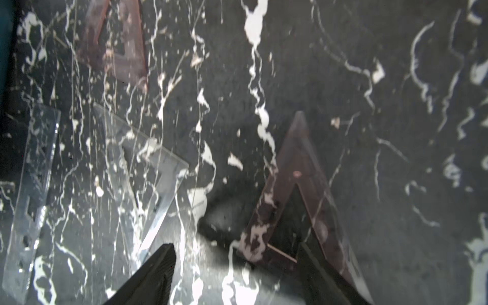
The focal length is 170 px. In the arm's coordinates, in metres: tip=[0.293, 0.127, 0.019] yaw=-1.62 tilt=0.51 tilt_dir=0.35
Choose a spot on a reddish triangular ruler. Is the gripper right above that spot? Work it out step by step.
Reddish triangular ruler: pixel (300, 172)
Spot straight below the gripper: (249, 241)
Error right in the picture ≈ 0.030 m
Error up in the picture ≈ 0.042 m
Picture right, in the arm's axes = (cos(yaw), sin(yaw)) = (cos(-1.62), sin(-1.62)) = (-0.049, -0.999)
Picture up, in the arm's axes = (-sin(yaw), cos(yaw)) = (0.999, -0.049)
Move = error right · picture right + error up · picture up = 0.030 · (-0.049, -0.999) + 0.042 · (0.999, -0.049) = (0.040, -0.032) m
Goal = tip + move = (0.293, 0.127) + (0.040, -0.032) = (0.333, 0.095) m
Distance to move = √(0.040² + (-0.032)²) = 0.051 m
Lined up (within 0.02 m)? 0.051 ≥ 0.02, so no
